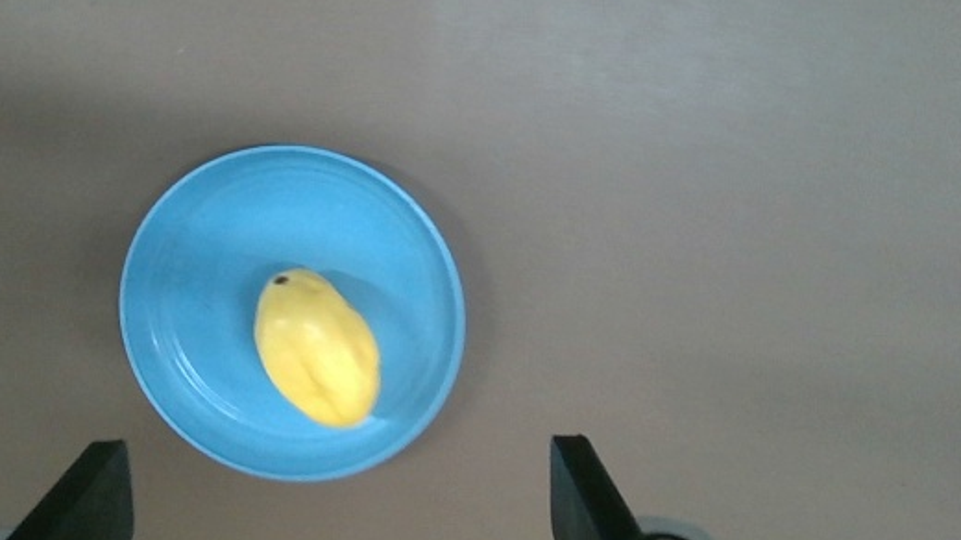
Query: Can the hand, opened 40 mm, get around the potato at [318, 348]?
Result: No.
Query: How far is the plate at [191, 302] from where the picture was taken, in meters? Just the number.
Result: 0.427
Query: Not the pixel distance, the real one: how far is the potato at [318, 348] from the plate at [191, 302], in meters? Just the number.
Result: 0.100
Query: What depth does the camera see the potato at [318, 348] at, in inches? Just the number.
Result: 14.6
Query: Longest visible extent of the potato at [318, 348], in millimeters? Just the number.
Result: 84
